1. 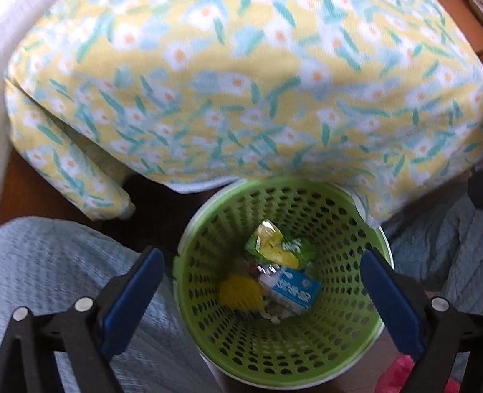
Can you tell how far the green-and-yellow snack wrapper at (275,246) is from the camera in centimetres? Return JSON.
{"answer_cm": 43.6}
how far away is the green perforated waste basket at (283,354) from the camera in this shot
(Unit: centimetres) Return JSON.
{"answer_cm": 32.6}
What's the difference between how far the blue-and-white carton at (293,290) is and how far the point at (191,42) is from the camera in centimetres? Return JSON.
{"answer_cm": 31.2}
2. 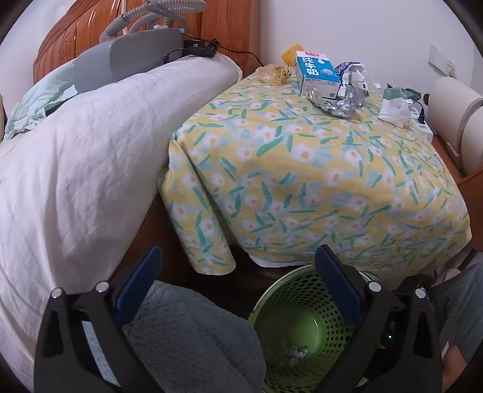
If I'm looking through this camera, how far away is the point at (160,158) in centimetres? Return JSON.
{"answer_cm": 18.4}
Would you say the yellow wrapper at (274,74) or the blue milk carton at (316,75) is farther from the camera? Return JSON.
{"answer": "yellow wrapper"}
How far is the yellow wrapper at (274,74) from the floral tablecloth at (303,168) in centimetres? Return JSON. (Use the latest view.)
{"answer_cm": 23.1}
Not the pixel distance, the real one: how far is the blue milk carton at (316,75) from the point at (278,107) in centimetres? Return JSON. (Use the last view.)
{"answer_cm": 10.9}
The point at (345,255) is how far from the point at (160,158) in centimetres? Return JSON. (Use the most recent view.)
{"answer_cm": 26.8}
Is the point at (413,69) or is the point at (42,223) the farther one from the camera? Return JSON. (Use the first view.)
{"answer": "point at (42,223)"}
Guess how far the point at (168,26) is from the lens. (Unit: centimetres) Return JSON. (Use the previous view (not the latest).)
{"answer_cm": 12.1}
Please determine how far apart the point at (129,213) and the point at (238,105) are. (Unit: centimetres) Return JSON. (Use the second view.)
{"answer_cm": 17.5}
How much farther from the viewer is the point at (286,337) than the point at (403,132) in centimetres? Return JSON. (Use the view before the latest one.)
{"answer_cm": 24.5}
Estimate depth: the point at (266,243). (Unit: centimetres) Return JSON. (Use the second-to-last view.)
{"answer_cm": 44.5}
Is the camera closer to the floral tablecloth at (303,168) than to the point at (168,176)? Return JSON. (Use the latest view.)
{"answer": true}
